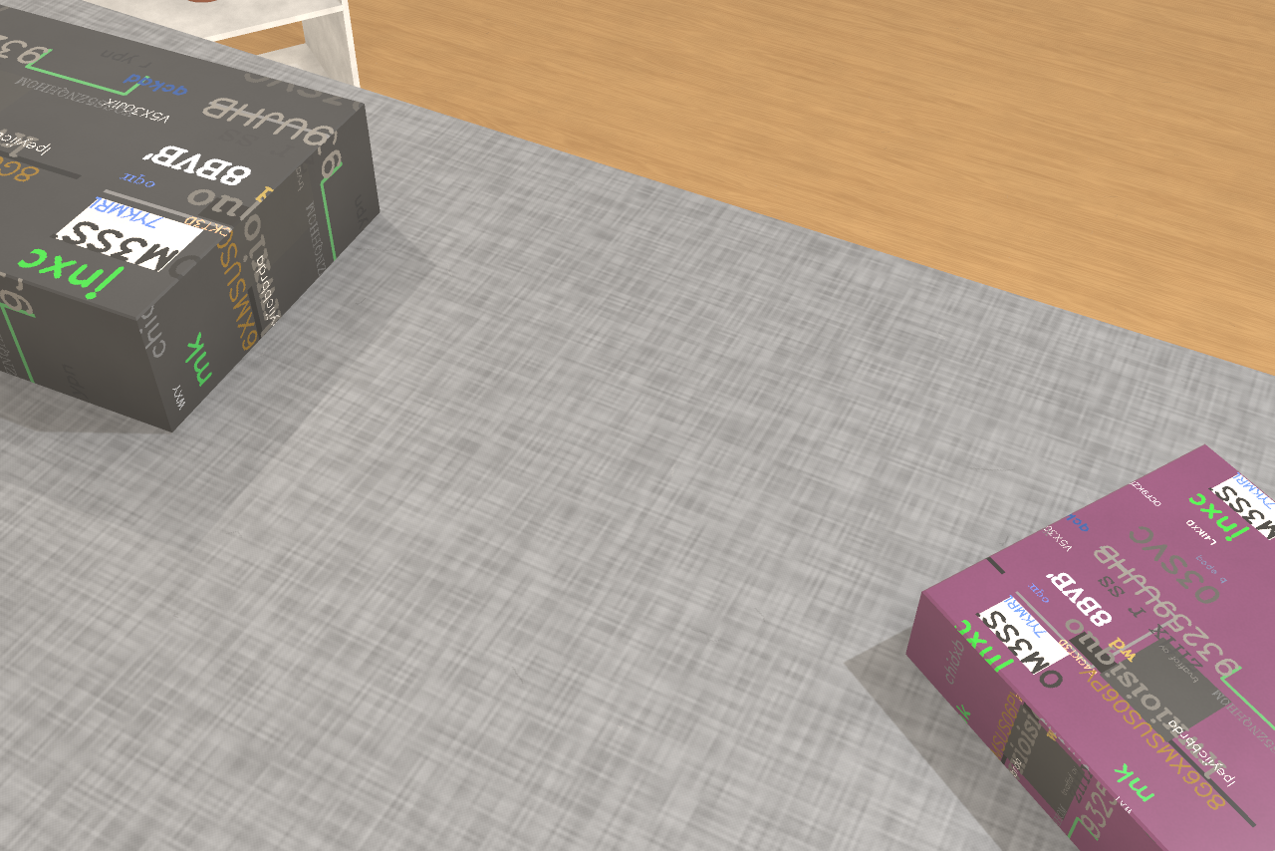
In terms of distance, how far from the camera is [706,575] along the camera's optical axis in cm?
49.3

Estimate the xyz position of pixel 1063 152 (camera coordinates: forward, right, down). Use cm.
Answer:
(206.4, 62.4, -39.9)

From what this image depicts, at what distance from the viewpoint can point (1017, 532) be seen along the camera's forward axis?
1.671 feet

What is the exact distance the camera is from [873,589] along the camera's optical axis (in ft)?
1.608

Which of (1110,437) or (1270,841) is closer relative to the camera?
(1270,841)

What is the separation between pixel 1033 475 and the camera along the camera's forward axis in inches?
20.82

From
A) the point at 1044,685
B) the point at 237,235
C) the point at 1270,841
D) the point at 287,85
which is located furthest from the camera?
the point at 287,85

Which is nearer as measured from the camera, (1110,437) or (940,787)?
(940,787)

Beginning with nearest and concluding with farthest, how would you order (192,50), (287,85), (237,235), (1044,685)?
(1044,685), (237,235), (287,85), (192,50)

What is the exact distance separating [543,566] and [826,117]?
1.734 m

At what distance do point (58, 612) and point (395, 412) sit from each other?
0.142 meters

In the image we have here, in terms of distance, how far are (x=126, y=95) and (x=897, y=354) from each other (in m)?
0.342

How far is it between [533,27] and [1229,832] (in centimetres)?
207.6

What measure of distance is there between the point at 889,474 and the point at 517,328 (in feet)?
0.541

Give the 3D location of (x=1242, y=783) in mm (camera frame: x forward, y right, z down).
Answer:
(399, 171, 101)

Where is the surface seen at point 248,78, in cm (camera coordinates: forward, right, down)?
(60.6, -16.7, -14.9)

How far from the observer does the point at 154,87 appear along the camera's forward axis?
600mm

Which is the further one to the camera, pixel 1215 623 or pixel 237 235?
pixel 237 235

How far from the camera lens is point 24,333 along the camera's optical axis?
21.00 inches

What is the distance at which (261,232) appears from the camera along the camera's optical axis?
552mm

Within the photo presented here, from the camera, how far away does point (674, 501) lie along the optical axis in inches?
20.37

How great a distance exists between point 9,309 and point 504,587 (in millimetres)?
217

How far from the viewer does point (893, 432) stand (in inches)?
21.40
